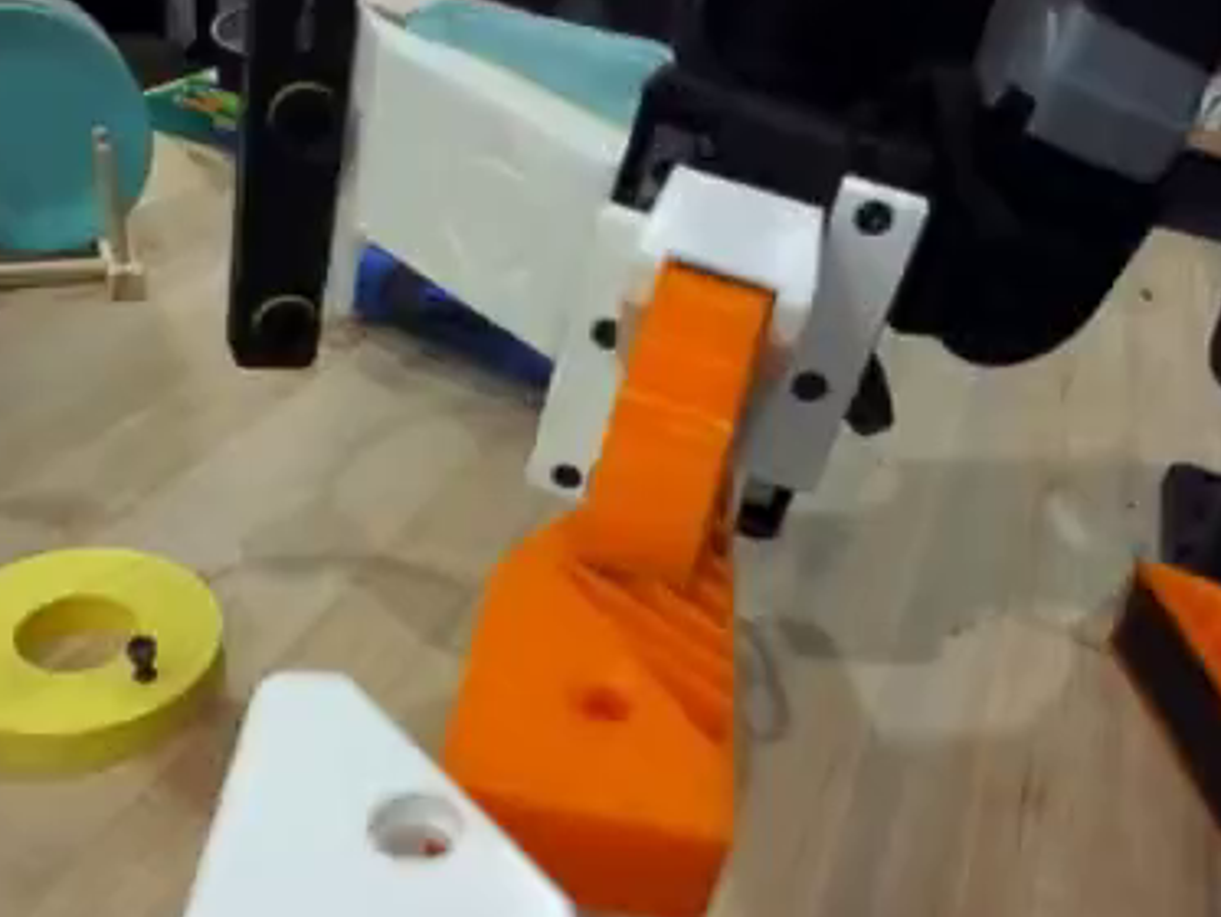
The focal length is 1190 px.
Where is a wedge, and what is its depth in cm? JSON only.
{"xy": [610, 673], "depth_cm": 16.8}
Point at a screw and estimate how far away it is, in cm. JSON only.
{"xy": [142, 653], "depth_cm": 36.1}
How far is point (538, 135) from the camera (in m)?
0.284
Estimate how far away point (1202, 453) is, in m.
0.604
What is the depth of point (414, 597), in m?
0.437
